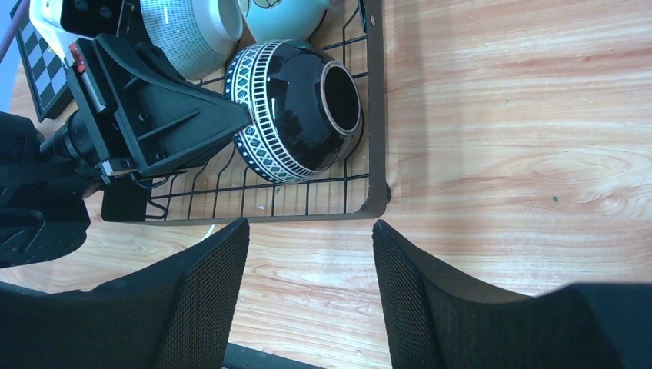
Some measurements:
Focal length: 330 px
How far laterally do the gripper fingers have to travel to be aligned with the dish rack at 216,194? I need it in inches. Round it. left: 4
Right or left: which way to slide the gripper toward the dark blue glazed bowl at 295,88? left
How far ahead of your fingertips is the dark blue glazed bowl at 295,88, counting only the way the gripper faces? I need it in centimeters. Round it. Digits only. 10
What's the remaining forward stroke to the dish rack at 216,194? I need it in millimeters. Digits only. 147
